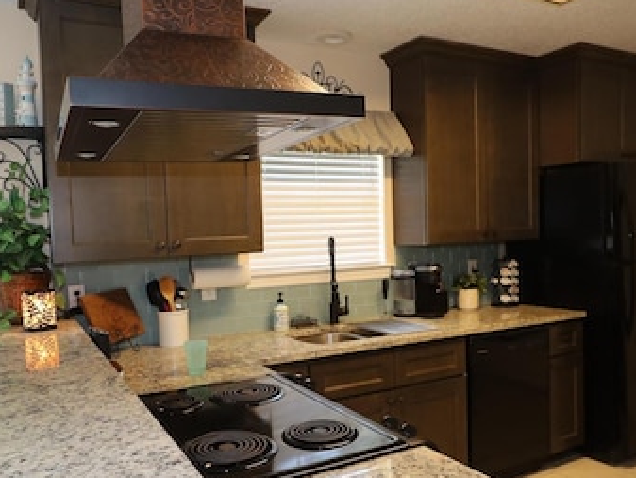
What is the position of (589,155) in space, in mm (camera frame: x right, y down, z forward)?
(1669, -505, 3525)

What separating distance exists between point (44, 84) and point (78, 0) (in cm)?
38

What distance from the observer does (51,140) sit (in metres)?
2.27

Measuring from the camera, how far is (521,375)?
10.4 feet

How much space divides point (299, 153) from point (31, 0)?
150 centimetres

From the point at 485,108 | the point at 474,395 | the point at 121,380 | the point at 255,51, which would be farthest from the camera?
the point at 485,108

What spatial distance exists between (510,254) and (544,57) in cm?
130

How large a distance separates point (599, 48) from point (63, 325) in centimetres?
341

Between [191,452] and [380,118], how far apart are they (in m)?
2.47

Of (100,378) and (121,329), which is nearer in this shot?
(100,378)

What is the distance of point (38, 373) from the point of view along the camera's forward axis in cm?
135

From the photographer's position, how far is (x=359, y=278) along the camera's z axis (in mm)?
3468

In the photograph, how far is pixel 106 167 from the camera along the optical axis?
2398 mm

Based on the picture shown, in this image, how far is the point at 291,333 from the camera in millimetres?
3021

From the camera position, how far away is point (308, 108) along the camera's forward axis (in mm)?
1384

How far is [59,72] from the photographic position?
2.28 meters

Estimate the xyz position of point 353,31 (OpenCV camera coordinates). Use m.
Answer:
(0.19, -1.11, 3.05)

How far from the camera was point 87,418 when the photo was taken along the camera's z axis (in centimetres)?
96

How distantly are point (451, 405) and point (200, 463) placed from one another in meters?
1.96

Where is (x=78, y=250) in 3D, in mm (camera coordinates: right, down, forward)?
(-1031, 51, 2335)

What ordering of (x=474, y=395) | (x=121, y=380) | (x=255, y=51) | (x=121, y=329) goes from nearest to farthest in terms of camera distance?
(x=121, y=380) < (x=255, y=51) < (x=121, y=329) < (x=474, y=395)

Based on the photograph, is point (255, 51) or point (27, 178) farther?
point (27, 178)

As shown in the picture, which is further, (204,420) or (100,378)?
(204,420)
